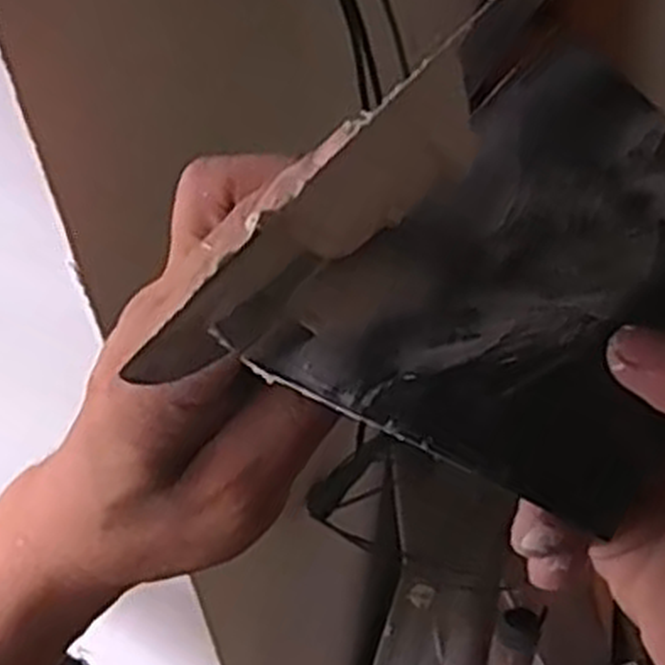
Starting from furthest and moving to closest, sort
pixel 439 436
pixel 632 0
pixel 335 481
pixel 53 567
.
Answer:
pixel 632 0 > pixel 335 481 > pixel 53 567 > pixel 439 436

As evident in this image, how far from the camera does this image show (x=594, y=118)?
280mm

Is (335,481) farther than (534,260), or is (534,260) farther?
(335,481)

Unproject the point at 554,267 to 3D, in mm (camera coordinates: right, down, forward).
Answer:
(60, -18, 255)

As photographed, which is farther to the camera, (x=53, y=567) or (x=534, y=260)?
(x=53, y=567)

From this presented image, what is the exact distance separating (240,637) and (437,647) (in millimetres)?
227

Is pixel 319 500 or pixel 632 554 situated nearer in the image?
pixel 632 554

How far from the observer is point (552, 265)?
0.837 ft

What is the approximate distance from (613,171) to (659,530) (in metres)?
0.104

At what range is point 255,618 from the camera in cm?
109.7

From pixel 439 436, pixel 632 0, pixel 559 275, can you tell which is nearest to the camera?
pixel 439 436

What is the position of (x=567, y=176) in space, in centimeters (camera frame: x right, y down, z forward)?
(6.7, -4.5, 27.0)

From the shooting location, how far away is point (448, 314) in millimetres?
244

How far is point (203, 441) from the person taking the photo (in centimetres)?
26.0

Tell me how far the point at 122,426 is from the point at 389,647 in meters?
0.931

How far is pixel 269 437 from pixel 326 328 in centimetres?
3.9

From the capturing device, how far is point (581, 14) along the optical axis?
1317 mm

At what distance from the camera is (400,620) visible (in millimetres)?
1121

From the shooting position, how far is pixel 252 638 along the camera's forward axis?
42.97 inches

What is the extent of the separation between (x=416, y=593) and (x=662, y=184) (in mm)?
930

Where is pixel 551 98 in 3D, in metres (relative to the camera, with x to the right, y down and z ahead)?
(0.065, -0.070, 0.282)

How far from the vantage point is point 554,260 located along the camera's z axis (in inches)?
10.06

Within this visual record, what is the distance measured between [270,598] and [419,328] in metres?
0.916
